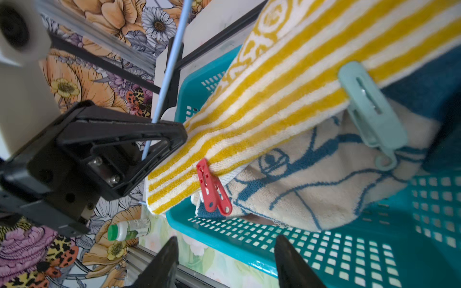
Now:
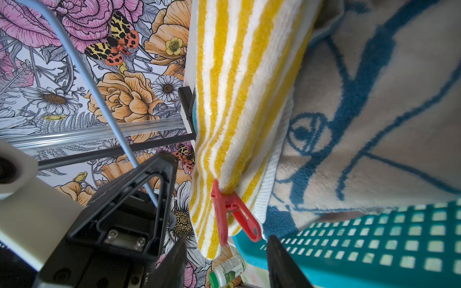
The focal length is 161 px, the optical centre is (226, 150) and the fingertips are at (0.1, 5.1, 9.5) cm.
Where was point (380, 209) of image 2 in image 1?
[283, 224]
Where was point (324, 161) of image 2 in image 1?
[272, 183]
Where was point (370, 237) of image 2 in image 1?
[268, 237]
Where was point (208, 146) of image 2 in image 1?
[217, 133]
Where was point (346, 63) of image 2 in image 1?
[315, 141]
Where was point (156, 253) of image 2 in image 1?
[122, 194]
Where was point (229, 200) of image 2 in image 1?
[215, 181]
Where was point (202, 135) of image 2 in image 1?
[210, 119]
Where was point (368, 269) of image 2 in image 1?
[261, 251]
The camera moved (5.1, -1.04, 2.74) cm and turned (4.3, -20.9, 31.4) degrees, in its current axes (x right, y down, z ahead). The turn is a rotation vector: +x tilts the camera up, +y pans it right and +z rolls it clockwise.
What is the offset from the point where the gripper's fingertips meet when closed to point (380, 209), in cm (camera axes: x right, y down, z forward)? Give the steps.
Match in image 1: (283, 224)
Lens distortion: small, but non-square pixels can throw off triangulation
Depth ~ 13.5 cm
Right of the camera ~ 12.9 cm
Down from the camera ~ 4.6 cm
Offset = (right, down, depth) - fingertips = (12.9, 4.6, 13.5) - (0.1, 5.1, 9.5) = (12.8, -0.5, 4.0) cm
If I closed now, would that point be between the fingertips? no
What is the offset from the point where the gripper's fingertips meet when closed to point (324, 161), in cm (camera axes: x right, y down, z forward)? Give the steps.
Match in image 1: (272, 183)
Lens distortion: small
With the camera's turn undone = (272, 183) rotated by (-4.3, 20.9, -31.4) degrees = (363, 150)
Disparity in x = 363 - 324 = 39 px
Pixels from centre = 363 - 226 = 137 px
Depth = (focal length * move right - pixels from centre * move ahead) / disparity = (161 * 5.1 - 137 * 2.74) / 39 = (821.1 - 375.38) / 39 = 445.72 / 39 = 11.4 cm
Right of the camera = (x - centre x) * depth / focal length = (324 - 226) * 11.4 / 161 = 6.9 cm
Down from the camera = (y - centre y) * depth / focal length = (161 - 150) * 11.4 / 161 = 0.8 cm
Offset = (right, down, depth) - fingertips = (6.9, 0.8, 11.4) - (0.1, 5.1, 9.5) = (6.8, -4.3, 1.9) cm
If I closed now, would that point be between the fingertips? no
